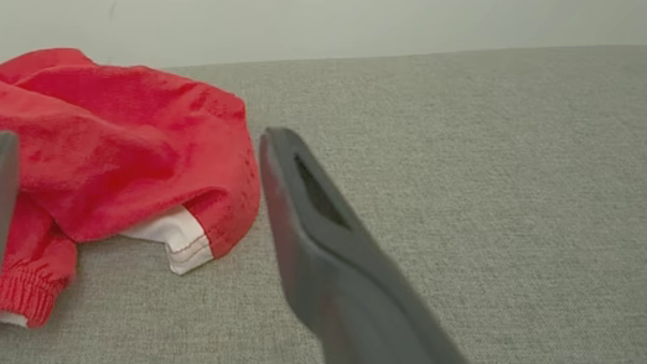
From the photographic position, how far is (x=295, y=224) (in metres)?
0.09

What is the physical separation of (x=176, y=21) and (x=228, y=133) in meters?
0.34

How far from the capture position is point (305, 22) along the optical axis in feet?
2.11

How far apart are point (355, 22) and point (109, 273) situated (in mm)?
457

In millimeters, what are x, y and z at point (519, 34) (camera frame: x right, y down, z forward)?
(197, -154, 684)

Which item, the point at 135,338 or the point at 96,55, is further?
the point at 96,55

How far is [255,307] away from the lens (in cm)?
25.9

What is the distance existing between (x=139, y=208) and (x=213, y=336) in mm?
64

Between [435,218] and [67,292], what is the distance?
17.1 centimetres

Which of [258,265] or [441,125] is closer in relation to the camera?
[258,265]

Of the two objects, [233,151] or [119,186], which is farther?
[233,151]

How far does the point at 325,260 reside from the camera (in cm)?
8.5

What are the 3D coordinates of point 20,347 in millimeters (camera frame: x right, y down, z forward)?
(-117, 67, 231)

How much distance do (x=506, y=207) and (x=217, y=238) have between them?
0.456 feet

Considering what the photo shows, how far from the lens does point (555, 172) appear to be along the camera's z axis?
35.0cm

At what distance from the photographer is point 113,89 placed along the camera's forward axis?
326 mm

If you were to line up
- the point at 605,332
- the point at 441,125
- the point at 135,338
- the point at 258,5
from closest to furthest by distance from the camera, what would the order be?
the point at 135,338
the point at 605,332
the point at 441,125
the point at 258,5

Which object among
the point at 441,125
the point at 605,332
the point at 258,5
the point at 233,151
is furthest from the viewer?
the point at 258,5

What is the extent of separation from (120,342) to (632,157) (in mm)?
280

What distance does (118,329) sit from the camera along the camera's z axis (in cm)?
24.2

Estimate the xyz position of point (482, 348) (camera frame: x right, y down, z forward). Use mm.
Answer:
(55, 59, 256)

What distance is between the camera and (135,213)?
0.27m

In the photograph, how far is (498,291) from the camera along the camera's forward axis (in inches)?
10.96
